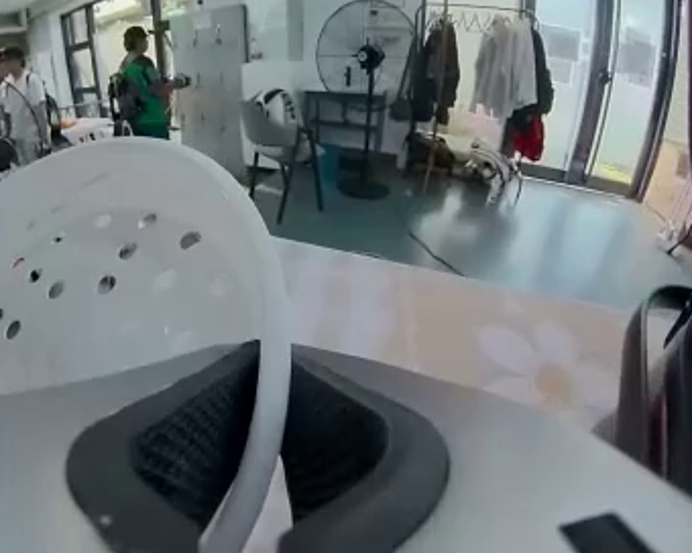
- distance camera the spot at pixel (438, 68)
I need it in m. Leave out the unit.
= 2.00
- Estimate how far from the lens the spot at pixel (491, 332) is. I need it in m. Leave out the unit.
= 0.37
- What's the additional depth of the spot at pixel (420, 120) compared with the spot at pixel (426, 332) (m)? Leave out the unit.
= 2.11
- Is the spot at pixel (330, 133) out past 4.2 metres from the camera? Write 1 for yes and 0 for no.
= 0
